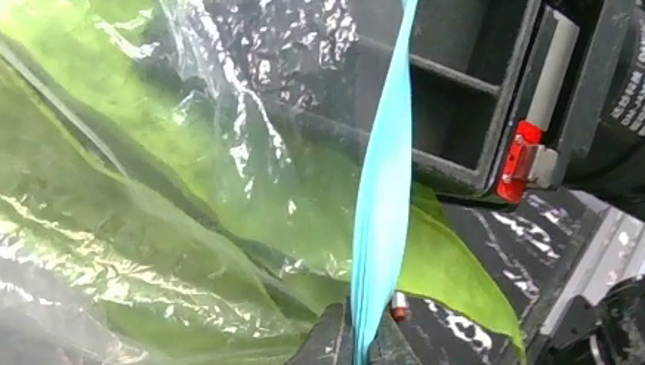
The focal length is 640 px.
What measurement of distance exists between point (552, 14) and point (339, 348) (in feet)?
0.318

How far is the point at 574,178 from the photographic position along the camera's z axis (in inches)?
7.66

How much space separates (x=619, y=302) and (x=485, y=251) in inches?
5.98

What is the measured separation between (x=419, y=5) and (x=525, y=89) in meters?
0.032

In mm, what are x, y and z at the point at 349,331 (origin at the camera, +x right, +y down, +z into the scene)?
(6, 30, 126)

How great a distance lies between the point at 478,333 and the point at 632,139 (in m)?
0.367

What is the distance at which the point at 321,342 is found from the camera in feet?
0.387

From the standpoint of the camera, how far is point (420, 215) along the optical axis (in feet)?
0.548

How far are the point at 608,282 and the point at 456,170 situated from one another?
0.570m

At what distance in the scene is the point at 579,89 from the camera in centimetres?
15.4

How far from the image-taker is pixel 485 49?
159 mm

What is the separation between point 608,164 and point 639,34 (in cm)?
3.8

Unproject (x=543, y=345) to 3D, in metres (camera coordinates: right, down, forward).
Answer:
(0.196, 0.143, 0.542)

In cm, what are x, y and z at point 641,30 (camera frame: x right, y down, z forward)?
(8.8, -4.2, 17.5)

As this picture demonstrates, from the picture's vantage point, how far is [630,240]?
0.702 metres

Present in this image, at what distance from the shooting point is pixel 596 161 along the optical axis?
0.187 meters

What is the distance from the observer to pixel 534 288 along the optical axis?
583 mm

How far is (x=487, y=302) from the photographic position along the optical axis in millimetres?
172
